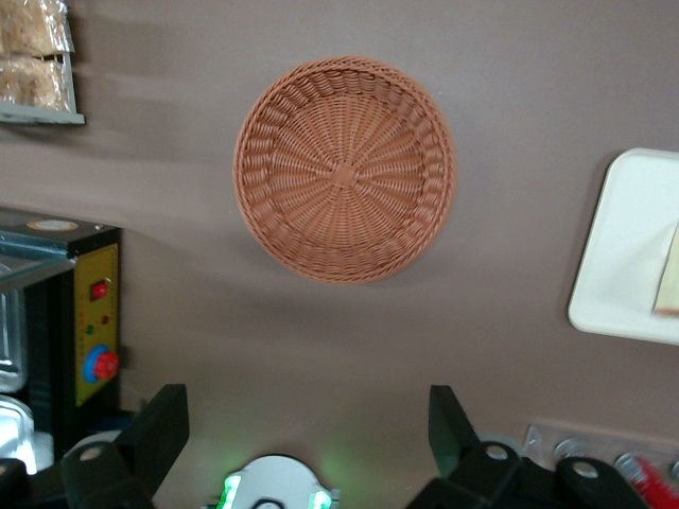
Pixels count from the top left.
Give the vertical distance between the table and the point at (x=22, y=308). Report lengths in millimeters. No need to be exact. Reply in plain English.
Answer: It's 129 millimetres up.
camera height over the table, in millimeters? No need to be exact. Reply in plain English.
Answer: It's 602 millimetres up.
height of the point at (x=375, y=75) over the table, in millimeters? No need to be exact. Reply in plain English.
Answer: It's 51 millimetres up.
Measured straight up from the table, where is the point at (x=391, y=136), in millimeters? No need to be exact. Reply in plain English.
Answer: It's 15 millimetres up.
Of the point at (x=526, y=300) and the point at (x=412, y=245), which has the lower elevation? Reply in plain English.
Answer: It's the point at (x=526, y=300).
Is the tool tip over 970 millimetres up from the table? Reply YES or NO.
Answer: NO.
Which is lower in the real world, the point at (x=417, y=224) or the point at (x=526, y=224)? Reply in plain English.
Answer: It's the point at (x=526, y=224).
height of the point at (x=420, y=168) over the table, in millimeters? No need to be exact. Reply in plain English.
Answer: It's 17 millimetres up.
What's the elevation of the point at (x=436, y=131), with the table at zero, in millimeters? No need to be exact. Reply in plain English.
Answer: It's 55 millimetres up.
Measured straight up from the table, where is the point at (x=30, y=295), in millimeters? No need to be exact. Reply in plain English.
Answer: It's 133 millimetres up.
